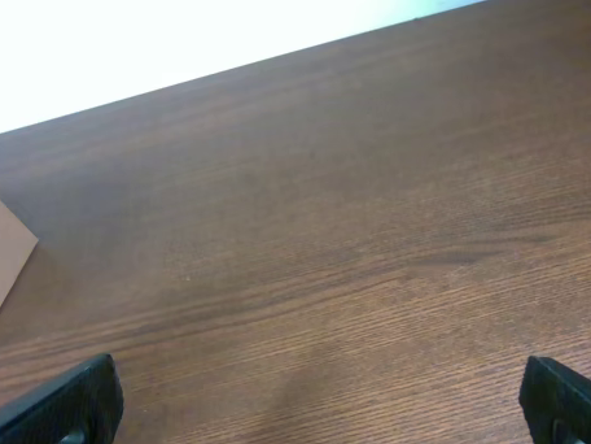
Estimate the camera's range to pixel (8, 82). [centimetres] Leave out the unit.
56.0
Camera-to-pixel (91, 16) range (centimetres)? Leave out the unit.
52.3
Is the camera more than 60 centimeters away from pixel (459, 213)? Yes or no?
no
